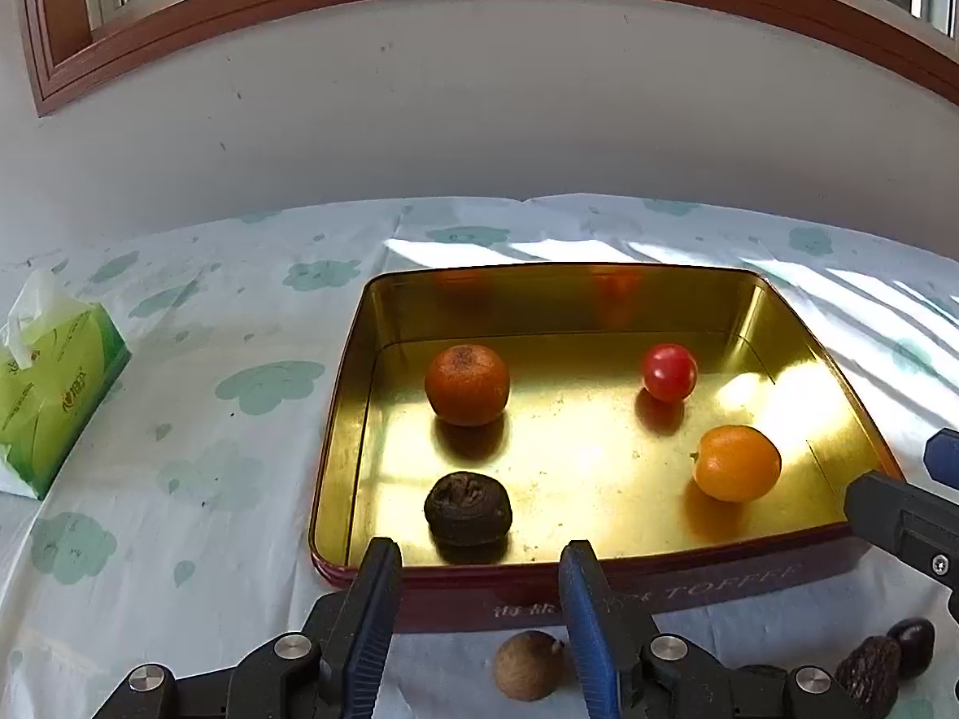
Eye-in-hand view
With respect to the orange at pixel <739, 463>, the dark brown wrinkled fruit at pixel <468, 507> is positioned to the left in the frame.
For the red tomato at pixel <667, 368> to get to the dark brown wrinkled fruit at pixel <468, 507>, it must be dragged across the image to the left.
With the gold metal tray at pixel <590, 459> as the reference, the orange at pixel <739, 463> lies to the right in the picture.
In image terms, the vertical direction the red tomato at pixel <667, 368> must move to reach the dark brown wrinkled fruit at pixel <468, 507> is down.
